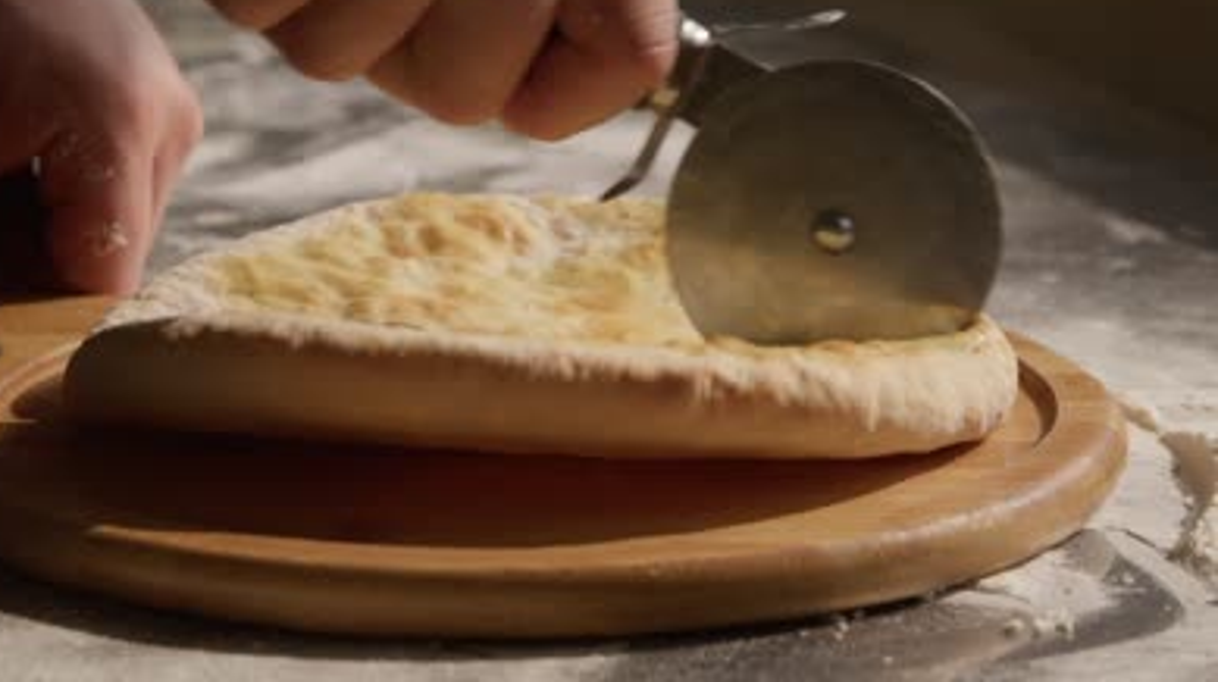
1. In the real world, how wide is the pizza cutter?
The breadth of the pizza cutter is about 82 millimetres.
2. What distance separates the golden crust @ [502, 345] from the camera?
Measured from the camera, the golden crust @ [502, 345] is 824 millimetres away.
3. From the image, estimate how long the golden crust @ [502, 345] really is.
The span of the golden crust @ [502, 345] along its longest direction is 229 millimetres.
